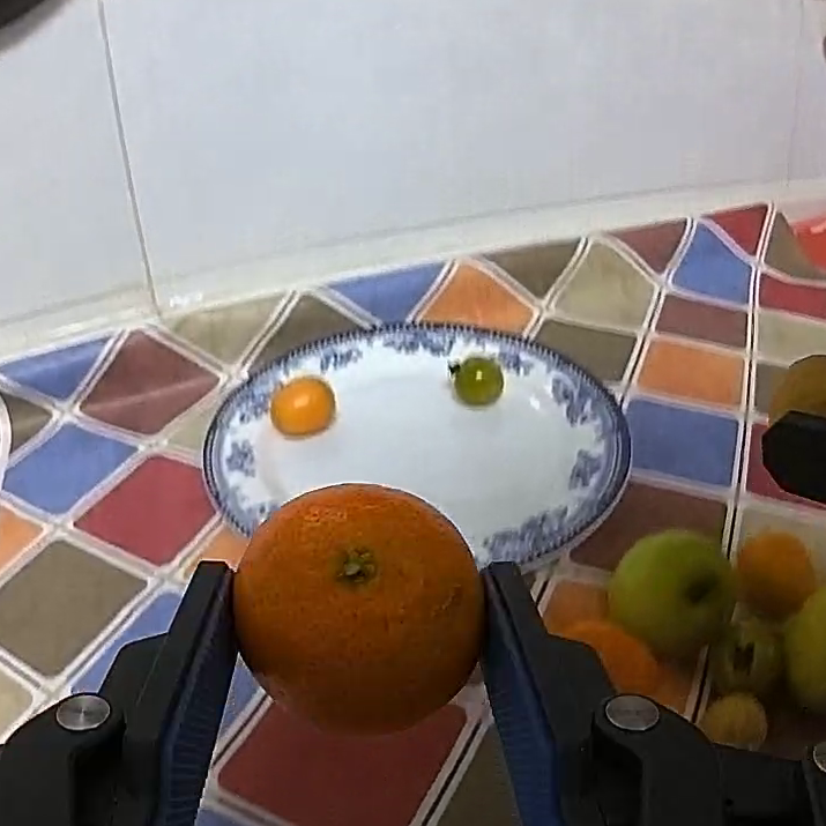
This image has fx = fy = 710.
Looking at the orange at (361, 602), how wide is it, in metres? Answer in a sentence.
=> The real-world width of the orange at (361, 602) is close to 0.037m.
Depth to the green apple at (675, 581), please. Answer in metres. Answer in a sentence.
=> Relative to the camera, the green apple at (675, 581) sits at a depth of 0.232m.
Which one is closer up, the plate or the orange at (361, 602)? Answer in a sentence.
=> Measured from the camera, the closer of the plate and the orange at (361, 602) is the orange.
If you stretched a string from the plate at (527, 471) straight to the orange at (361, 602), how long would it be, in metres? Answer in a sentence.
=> The estimated distance from the orange at (361, 602) to the plate at (527, 471) is 0.272m.
